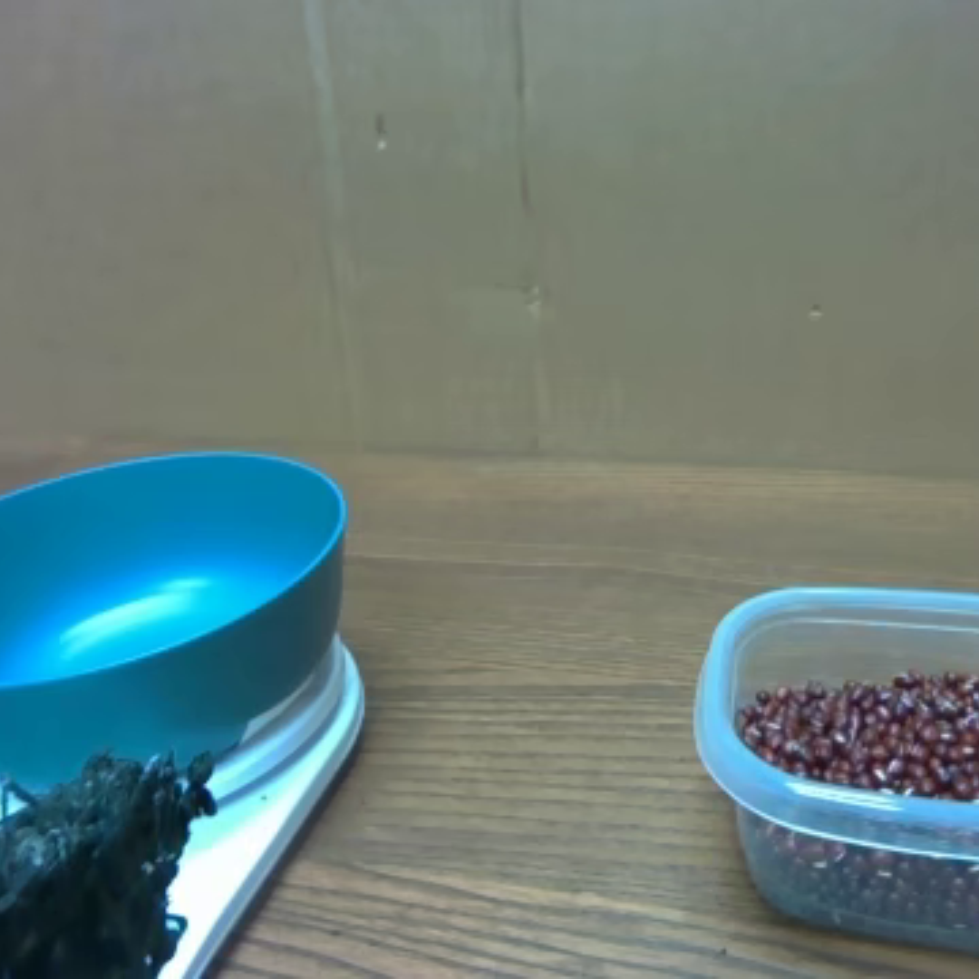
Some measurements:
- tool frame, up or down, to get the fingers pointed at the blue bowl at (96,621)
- For pointing at the blue bowl at (96,621), the required vertical shift in the gripper's frame is down.
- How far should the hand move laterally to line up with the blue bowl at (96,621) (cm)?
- Roughly 22.9 centimeters to the left for the blue bowl at (96,621).
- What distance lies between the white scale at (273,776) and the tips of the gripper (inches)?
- 10.7 inches, roughly.
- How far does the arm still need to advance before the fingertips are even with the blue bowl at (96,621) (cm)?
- Estimated 25.0 centimeters.
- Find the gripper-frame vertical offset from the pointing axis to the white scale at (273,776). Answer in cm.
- The up/down offset of the white scale at (273,776) from the tool axis, in gripper coordinates, is 16.1 centimeters down.
